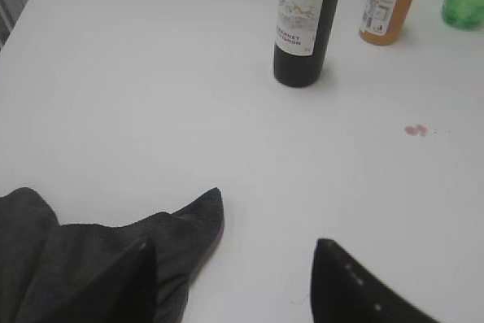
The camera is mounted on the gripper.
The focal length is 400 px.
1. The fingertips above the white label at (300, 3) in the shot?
no
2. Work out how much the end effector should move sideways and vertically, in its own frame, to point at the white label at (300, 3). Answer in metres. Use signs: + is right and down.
(0.065, -0.081)
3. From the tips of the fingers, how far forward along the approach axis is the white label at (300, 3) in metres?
0.297
